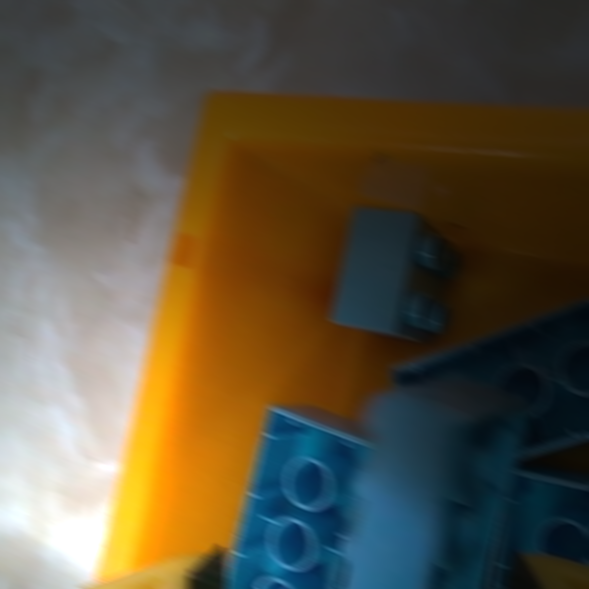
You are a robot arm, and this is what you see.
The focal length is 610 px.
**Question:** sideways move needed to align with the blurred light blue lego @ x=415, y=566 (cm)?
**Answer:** Roughly 1.1 cm to the right.

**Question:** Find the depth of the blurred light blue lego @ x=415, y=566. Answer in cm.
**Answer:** 12.7 cm or so.

